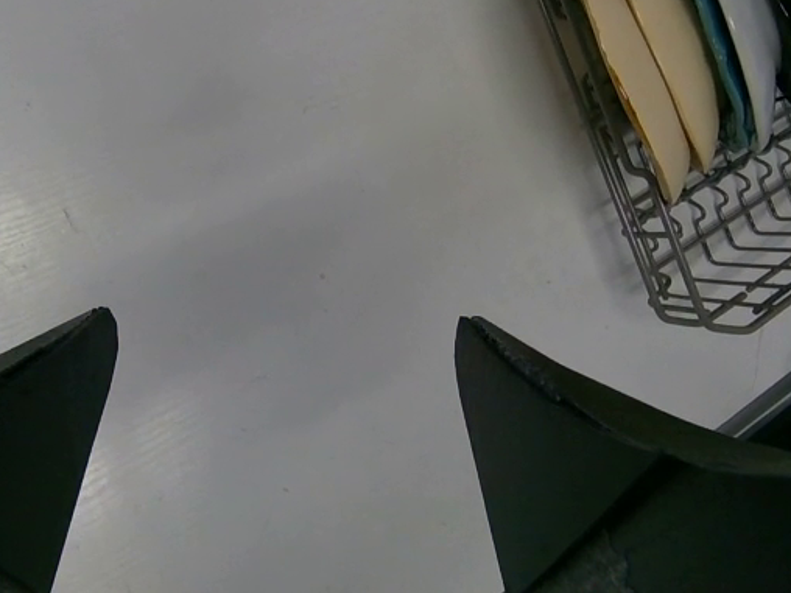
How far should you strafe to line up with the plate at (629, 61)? right: 16.8 centimeters
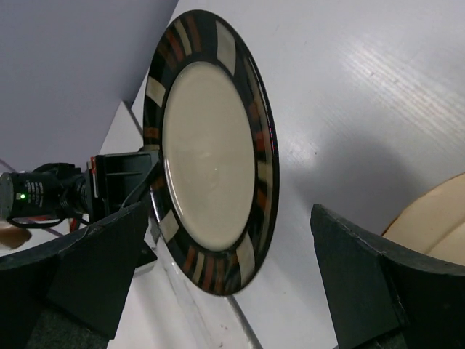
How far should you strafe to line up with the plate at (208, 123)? left: 1.9 centimeters
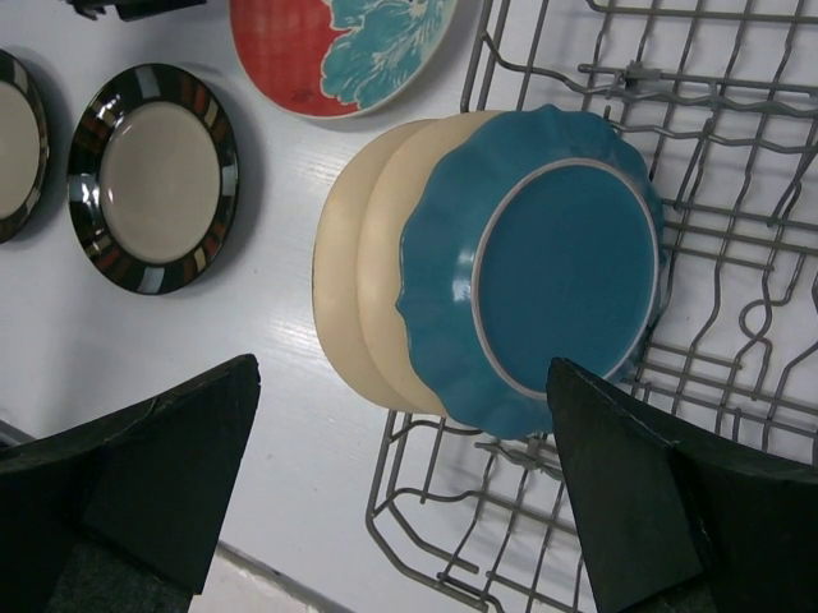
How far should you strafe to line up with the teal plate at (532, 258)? right: 6.6 centimeters
